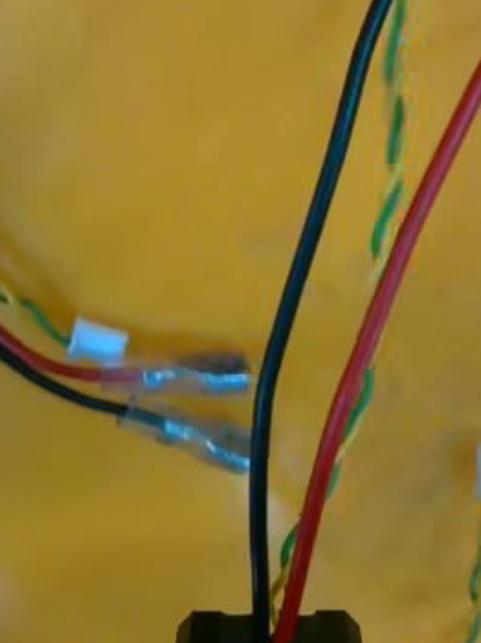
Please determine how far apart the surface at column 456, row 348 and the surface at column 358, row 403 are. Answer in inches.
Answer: About 0.7 inches.
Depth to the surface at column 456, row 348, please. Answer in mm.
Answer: About 114 millimetres.
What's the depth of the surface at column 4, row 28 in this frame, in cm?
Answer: About 9.0 centimetres.
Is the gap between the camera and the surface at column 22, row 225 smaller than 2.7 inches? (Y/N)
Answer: N.
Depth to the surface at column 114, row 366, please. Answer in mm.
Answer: About 111 millimetres.
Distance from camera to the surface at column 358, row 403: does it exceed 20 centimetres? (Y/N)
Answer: N.
